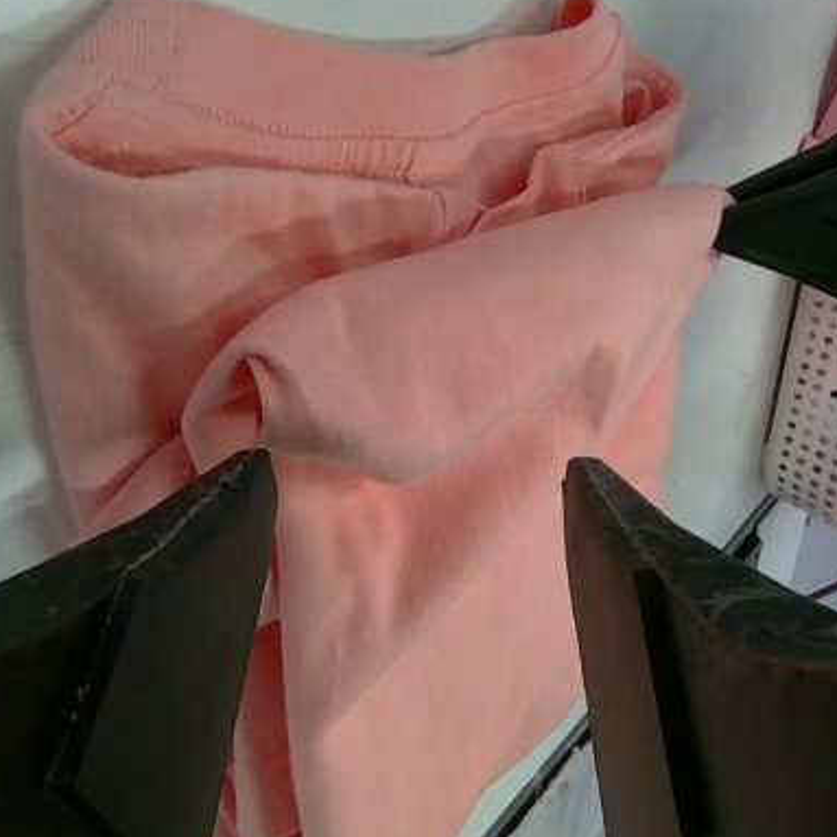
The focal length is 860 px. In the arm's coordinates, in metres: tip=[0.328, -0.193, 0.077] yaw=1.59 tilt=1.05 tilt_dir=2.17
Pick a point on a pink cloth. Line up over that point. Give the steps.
Pink cloth: at (411, 276)
Where the gripper would land: (340, 448)
Offset right in the image ≈ 0.032 m
Offset up in the image ≈ 0.024 m
Image right, in the arm's axes = (cos(yaw), sin(yaw)) = (cos(1.59), sin(1.59)) = (-0.019, 1.000)
Image up, in the arm's axes = (-sin(yaw), cos(yaw)) = (-1.000, -0.019)
Move = offset right × image right + offset up × image up = 0.032 × (-0.019, 1.000) + 0.024 × (-1.000, -0.019) = (-0.025, 0.032) m
Target = tip + move = (0.328, -0.193) + (-0.025, 0.032) = (0.303, -0.161) m
Length of the move = √((-0.025)² + 0.032²) = 0.041 m
Lined up before the move (within 0.02 m)? 0.041 ≥ 0.02, so no
